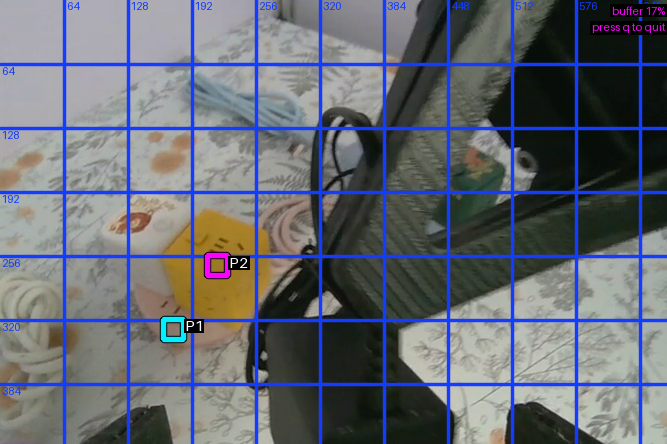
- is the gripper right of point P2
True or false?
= true
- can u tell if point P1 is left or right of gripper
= left
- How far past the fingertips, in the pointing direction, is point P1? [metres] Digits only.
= 0.244
